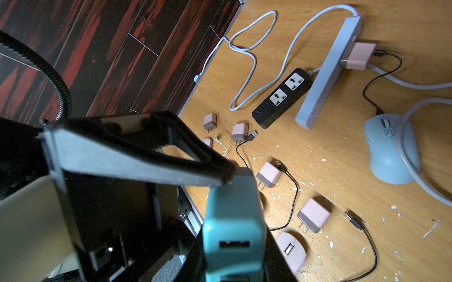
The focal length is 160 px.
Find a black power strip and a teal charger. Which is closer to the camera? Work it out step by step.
Black power strip: at (295, 85), depth ≈ 37.7 cm
Teal charger: at (234, 227), depth ≈ 6.4 cm
Compare the depths: 6.4 < 37.7
Closer: teal charger
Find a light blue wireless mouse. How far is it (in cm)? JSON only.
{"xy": [388, 167], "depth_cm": 24.8}
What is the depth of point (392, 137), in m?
0.250
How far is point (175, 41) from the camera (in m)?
0.631
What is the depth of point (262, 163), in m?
0.403
